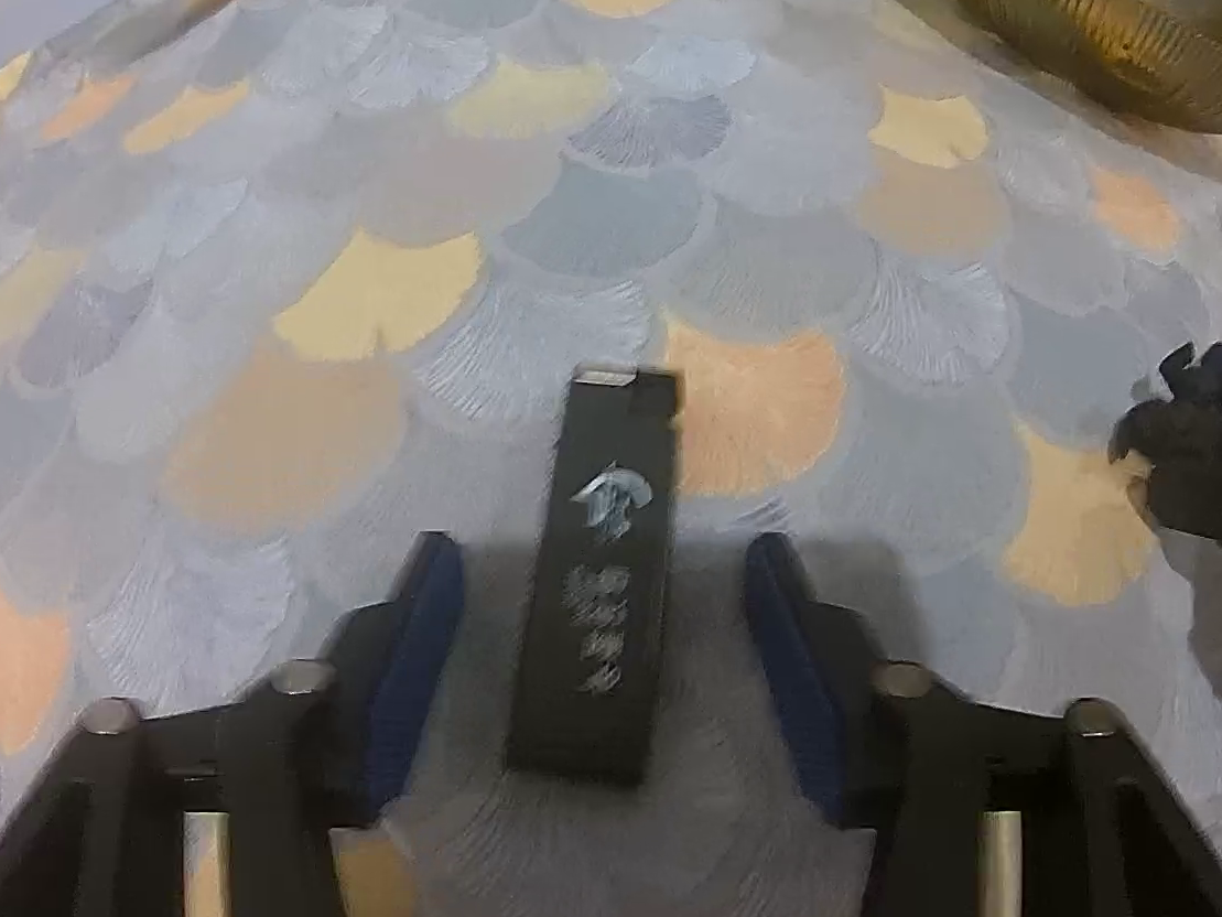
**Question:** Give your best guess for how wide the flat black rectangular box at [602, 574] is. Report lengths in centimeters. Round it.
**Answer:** 2

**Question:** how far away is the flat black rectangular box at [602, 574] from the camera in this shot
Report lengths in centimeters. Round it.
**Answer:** 11

